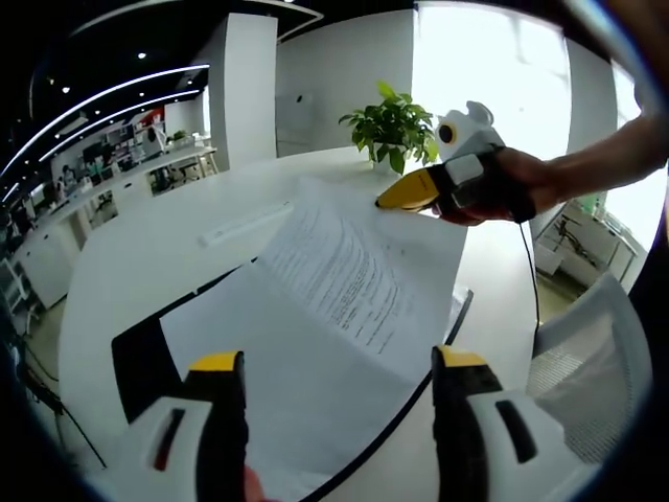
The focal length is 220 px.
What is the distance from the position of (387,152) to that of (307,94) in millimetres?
2716

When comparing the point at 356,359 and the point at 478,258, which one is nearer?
the point at 356,359

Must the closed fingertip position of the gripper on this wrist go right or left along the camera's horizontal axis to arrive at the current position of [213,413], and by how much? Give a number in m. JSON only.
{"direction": "left", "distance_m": 0.045}

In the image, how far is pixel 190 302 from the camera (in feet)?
0.88

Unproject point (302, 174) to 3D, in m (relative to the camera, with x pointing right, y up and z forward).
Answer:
(-0.132, 0.291, 0.796)

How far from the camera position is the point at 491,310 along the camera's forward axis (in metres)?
0.27

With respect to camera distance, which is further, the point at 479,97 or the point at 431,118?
the point at 479,97

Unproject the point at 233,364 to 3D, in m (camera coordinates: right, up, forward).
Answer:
(-0.048, -0.052, 0.084)

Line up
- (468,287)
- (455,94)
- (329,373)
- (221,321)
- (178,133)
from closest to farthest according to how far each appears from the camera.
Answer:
(329,373), (221,321), (468,287), (455,94), (178,133)

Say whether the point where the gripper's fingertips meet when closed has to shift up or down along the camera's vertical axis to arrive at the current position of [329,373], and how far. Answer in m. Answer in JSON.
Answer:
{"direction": "down", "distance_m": 0.067}

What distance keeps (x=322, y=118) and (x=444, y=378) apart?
330.4 cm

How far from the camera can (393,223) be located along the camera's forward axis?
0.18 metres

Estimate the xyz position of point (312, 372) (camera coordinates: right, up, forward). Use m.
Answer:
(-0.026, -0.125, 0.200)

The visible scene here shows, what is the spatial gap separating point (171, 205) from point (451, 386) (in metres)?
0.82

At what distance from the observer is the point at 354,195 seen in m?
0.19

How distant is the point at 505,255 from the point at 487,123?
13.27 inches

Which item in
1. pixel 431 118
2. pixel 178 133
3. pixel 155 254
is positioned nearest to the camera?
pixel 155 254

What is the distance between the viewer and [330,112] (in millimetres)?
2617

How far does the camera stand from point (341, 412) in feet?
0.54

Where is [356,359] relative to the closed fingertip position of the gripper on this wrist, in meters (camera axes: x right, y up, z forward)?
(0.017, -0.056, 0.097)

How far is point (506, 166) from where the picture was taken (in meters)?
0.16

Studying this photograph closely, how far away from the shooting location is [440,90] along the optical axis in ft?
5.61

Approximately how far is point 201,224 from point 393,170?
694mm

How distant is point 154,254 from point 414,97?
2664 mm

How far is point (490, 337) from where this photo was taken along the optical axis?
0.23 meters

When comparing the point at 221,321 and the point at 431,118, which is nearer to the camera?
the point at 221,321

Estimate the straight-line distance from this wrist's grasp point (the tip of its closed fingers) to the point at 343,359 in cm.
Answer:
11.2
